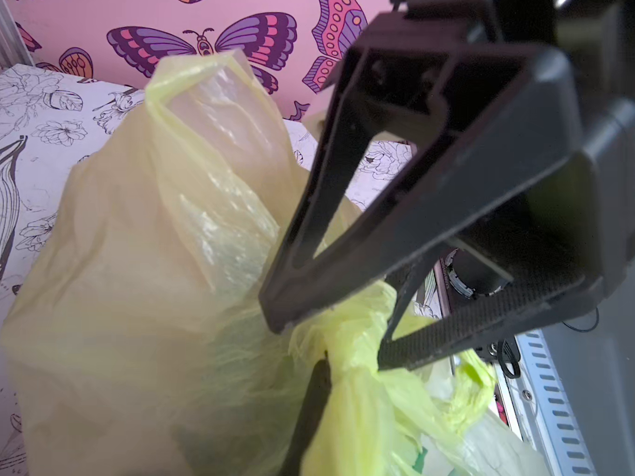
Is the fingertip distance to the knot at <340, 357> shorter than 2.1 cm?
yep

